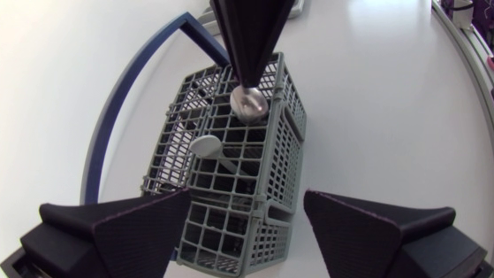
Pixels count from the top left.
(1) Can you tell whether the utensil @ (x=248, y=101) is broader than 62 millimeters? (Y/N)
Solution: N
(2) How far off is the utensil @ (x=248, y=101) from whoever took this picture? Tell me briefly.
Solution: Somewhere near 158 millimeters.
